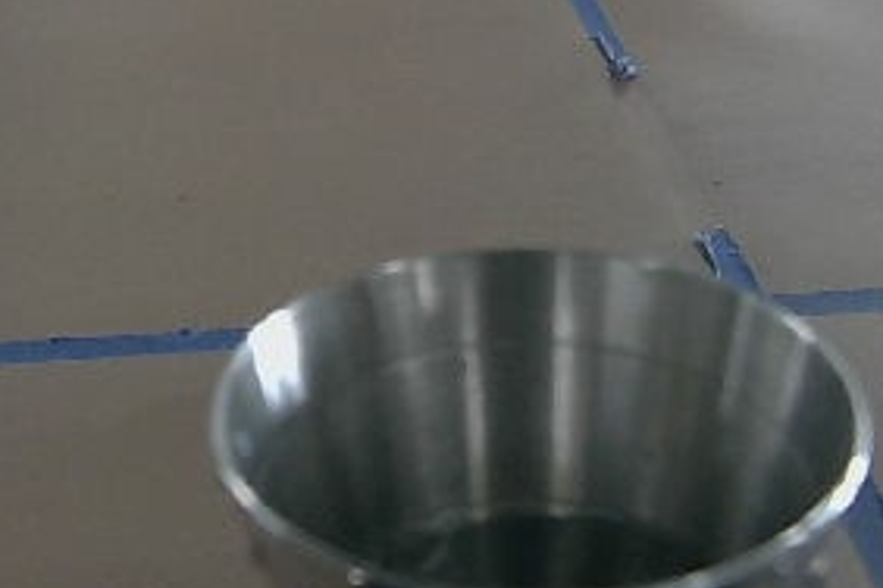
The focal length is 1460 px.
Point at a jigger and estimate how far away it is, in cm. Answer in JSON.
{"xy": [543, 483], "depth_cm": 12.7}
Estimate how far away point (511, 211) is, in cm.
40.3
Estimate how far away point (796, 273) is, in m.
0.363
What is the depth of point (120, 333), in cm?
34.9
